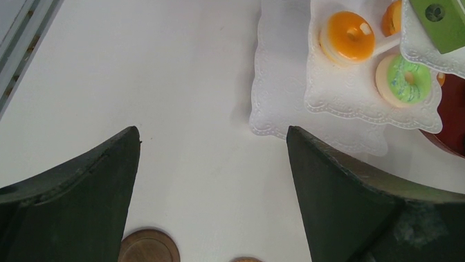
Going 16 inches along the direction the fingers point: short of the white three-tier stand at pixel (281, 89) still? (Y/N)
N
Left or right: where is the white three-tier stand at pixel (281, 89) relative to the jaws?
right
